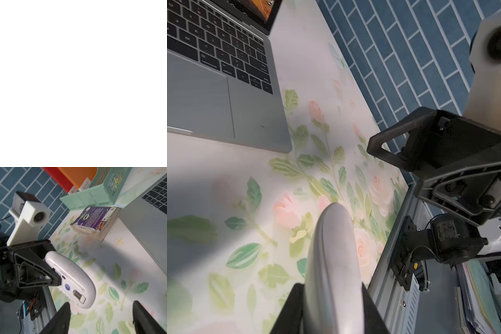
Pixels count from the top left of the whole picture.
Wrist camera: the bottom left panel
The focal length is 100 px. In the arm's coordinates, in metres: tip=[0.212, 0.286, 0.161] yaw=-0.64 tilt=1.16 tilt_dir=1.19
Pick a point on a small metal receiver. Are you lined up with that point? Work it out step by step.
Small metal receiver: at (82, 300)
Where the gripper would land if lowered vertically: (138, 316)
Offset right in the image ≈ -0.049 m
Offset up in the image ≈ 0.014 m
Image right, in the arm's axes = (cos(yaw), sin(yaw)) = (cos(-0.64), sin(-0.64)) = (0.802, -0.597)
Image up, in the arm's axes = (-sin(yaw), cos(yaw)) = (0.597, 0.802)
Move = offset right · image right + offset up · image up = -0.049 · (0.802, -0.597) + 0.014 · (0.597, 0.802) = (-0.031, 0.040) m
New position = tip + move = (0.212, 0.286) + (-0.031, 0.040) = (0.181, 0.326) m
Distance to move = √((-0.031)² + 0.040²) = 0.051 m
Lined up (within 0.02 m)? 0.051 ≥ 0.02, so no
